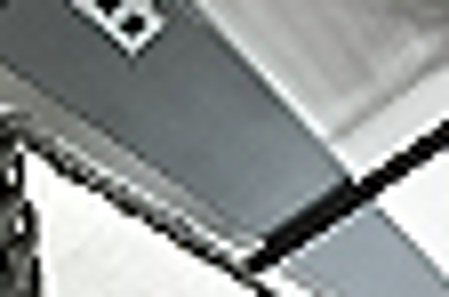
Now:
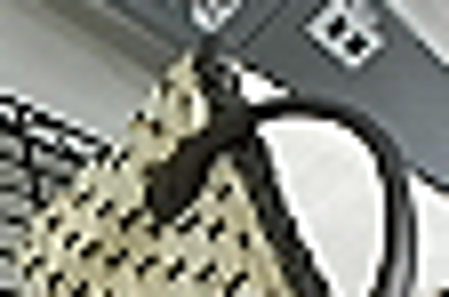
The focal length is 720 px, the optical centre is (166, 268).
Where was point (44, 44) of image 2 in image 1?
out of view
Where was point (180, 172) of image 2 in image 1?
moved
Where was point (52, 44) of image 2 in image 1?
out of view
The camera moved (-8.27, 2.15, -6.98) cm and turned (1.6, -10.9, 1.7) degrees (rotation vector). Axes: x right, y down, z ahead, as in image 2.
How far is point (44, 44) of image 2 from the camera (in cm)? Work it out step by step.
Same point in image 1: out of view, so can't triangulate
Depth by eye ≈ 55.3 cm
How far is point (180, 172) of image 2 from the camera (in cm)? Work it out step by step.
Same point in image 1: it moved, so can't triangulate
Depth by eye ≈ 31.4 cm
